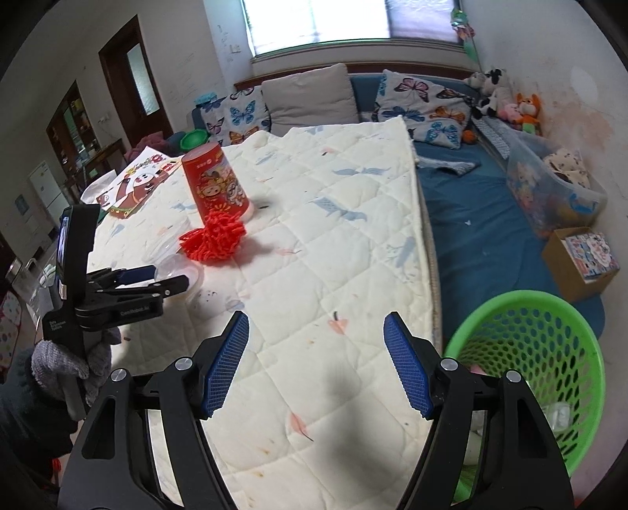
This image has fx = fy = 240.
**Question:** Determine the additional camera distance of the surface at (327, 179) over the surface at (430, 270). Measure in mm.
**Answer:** 144

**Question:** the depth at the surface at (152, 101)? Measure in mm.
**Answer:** 1913

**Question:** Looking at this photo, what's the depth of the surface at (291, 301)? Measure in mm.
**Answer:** 232

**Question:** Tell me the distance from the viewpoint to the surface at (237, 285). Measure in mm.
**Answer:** 256

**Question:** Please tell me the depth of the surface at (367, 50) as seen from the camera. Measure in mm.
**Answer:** 1540

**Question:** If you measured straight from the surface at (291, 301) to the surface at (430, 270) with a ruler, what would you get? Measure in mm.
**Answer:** 146

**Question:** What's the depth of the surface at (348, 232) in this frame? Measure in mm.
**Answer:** 283

